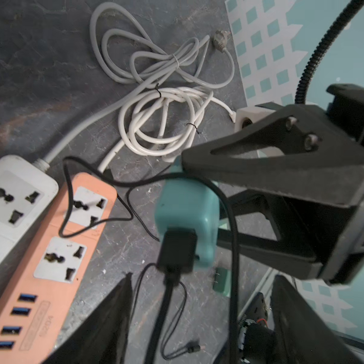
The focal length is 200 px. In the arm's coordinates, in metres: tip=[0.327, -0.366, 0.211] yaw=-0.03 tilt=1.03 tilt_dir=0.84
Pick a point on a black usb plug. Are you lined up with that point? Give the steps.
Black usb plug: at (176, 252)
Spot straight below the gripper: (81, 259)
Gap right in the picture ≈ -0.023 m (measured parallel to the ground, though from here the point appears right of the landing spot)
Gap up in the picture ≈ 0.018 m
Picture right, in the arm's axes = (cos(yaw), sin(yaw)) = (cos(-0.03), sin(-0.03)) = (1.000, -0.030)
Picture up, in the arm's axes = (-sin(yaw), cos(yaw)) = (0.030, 1.000)
Move = gap right × picture right + gap up × picture up = -0.023 × (1.000, -0.030) + 0.018 × (0.030, 1.000) = (-0.022, 0.019) m
Target = tip + move = (0.327, -0.366) + (-0.022, 0.019) = (0.305, -0.347) m
Length of the move = √((-0.022)² + 0.019²) = 0.029 m
Lined up (within 0.02 m)? 0.029 ≥ 0.02, so no
